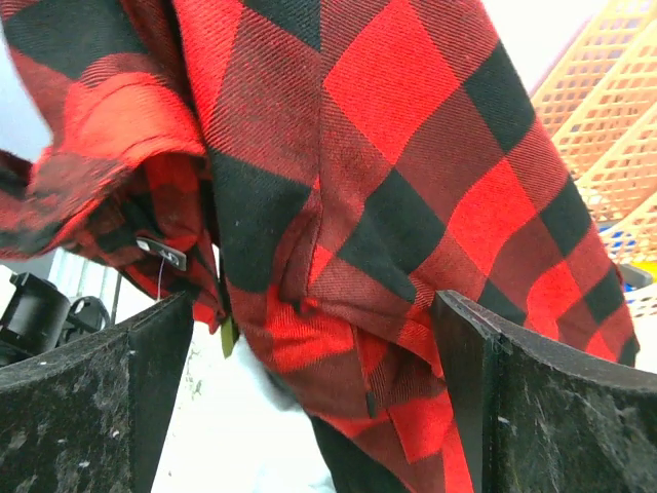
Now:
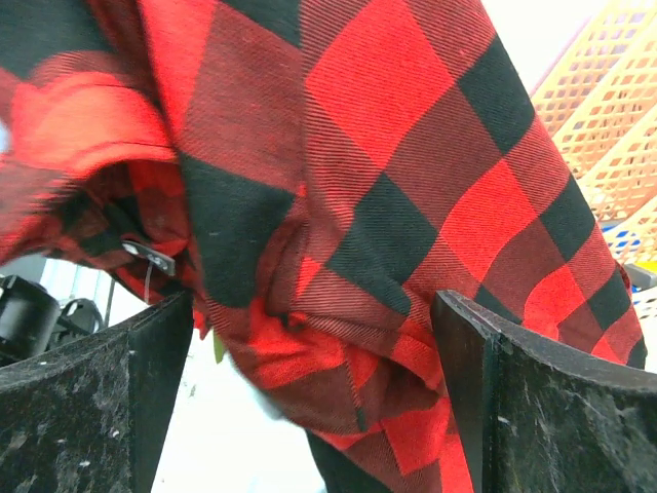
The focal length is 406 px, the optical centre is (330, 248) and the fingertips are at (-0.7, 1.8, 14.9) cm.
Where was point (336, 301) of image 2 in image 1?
[346, 289]
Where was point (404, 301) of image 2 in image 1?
[410, 289]
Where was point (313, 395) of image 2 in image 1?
[325, 380]
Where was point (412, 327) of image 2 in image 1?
[418, 313]
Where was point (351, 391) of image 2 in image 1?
[361, 376]
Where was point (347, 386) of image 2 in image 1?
[357, 371]
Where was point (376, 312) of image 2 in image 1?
[384, 299]
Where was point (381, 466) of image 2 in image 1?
[388, 454]
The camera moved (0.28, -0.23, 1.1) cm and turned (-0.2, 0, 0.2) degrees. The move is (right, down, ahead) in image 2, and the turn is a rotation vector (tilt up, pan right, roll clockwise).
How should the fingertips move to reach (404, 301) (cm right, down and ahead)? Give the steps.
In image 1: (410, 289)
Lens distortion: small, but there's too little parallax to triangulate reliably
Depth ≈ 13.9 cm
Right of the camera = (x - centre x) · depth / focal length = (404 - 330) · 13.9 / 406 = 2.5 cm
Down from the camera = (y - centre y) · depth / focal length = (301 - 248) · 13.9 / 406 = 1.8 cm
Offset = (right, down, depth) - fingertips = (2.5, 1.8, 13.9) - (-0.7, 1.8, 14.9) = (3.2, 0.0, -1.0) cm
If I closed now, would that point be between the fingertips? maybe
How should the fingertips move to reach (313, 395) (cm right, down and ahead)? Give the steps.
In image 1: (325, 380)
Lens distortion: small
With the camera's turn undone = (325, 380) rotated by (0.2, 0, -0.2) degrees = (325, 378)
Parallax in y = 378 - 395 = -17 px
Pixels from centre = 378 - 248 = 130 px
Depth = (focal length · move down - pixels from centre · move ahead) / parallax = (406 · (-0.23) - 130 · 1.1) / (-17) = (-93.38 - 143) / (-17) = -236.38 / (-17) = 13.9 cm
Right of the camera = (x - centre x) · depth / focal length = (313 - 330) · 13.9 / 406 = -0.6 cm
Down from the camera = (y - centre y) · depth / focal length = (395 - 248) · 13.9 / 406 = 5.0 cm
Offset = (right, down, depth) - fingertips = (-0.6, 5.0, 13.9) - (-0.7, 1.8, 14.9) = (0.1, 3.2, -1.0) cm
If I closed now, would that point be between the fingertips? maybe
